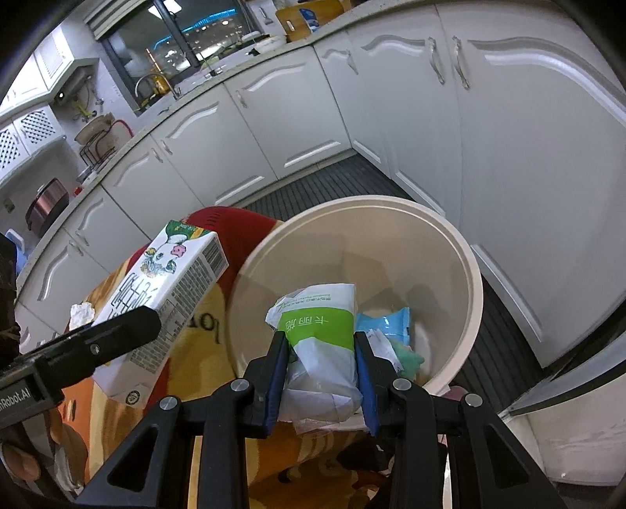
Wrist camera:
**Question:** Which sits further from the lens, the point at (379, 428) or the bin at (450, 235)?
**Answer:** the bin at (450, 235)

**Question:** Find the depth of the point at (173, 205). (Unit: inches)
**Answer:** approx. 47.7 in

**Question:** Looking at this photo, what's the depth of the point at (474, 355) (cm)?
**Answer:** approx. 49.6 cm

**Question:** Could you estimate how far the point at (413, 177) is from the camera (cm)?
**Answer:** approx. 73.7 cm

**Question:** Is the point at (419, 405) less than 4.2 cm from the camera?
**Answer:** no

